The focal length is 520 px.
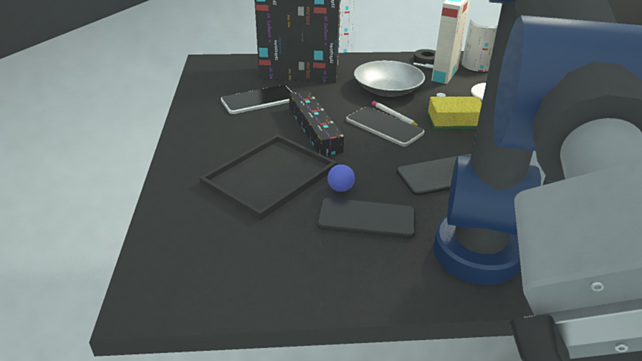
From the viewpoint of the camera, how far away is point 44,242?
6.000 ft

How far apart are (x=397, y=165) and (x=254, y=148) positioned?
0.247 metres

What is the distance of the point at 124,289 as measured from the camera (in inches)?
25.92

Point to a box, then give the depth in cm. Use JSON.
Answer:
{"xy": [450, 39], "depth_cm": 109.9}

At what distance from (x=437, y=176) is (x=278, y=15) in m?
0.487

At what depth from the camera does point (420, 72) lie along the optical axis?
1127 mm

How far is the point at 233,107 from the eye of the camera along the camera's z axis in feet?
3.393

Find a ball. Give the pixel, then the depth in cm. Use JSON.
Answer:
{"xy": [341, 177], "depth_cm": 80.2}

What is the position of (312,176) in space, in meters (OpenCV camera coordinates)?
(-0.013, -0.006, 0.840)

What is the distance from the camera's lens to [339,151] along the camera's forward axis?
3.011 feet

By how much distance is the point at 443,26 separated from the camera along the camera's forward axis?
3.583 feet

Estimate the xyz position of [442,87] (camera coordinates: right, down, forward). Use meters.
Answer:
(0.265, -0.203, 1.141)

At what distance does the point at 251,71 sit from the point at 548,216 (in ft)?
3.357

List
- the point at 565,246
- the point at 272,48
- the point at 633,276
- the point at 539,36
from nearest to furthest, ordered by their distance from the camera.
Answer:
the point at 633,276 < the point at 565,246 < the point at 539,36 < the point at 272,48

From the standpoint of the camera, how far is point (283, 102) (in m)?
1.065

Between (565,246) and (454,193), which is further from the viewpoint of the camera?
(454,193)

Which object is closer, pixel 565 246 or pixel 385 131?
pixel 565 246

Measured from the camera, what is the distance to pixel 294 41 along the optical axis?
1.104 metres

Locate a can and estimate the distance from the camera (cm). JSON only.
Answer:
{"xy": [479, 44], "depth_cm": 116.7}

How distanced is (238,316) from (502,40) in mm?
431
